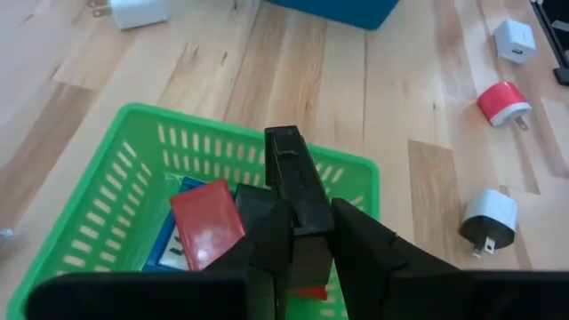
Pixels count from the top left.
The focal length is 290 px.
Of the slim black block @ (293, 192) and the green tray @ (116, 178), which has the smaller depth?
The slim black block

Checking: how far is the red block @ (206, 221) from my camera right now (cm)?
Roughly 16.8 centimeters

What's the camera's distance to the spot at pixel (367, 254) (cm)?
Roughly 6.5 centimeters

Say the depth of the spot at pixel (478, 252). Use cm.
Roughly 23.0 centimeters

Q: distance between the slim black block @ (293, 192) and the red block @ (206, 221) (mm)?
Roughly 83 millimeters

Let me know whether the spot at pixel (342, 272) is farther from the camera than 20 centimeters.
No

